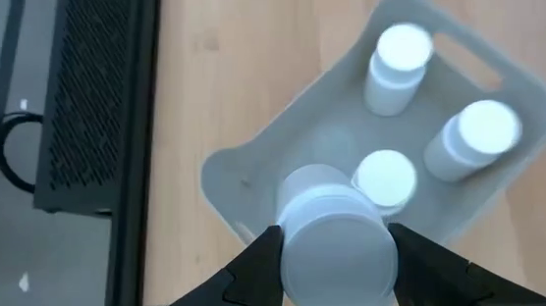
Let's figure out how wide the white bottle at (404, 50) is. Round it. Spell it out. four centimetres
At what distance from the camera does the white bottle at (404, 50) appear? Round it. Spell it out. twenty-one centimetres
What is the real-world size of the white bottle at (404, 50) at its longest? Round it. Spell it out. eight centimetres
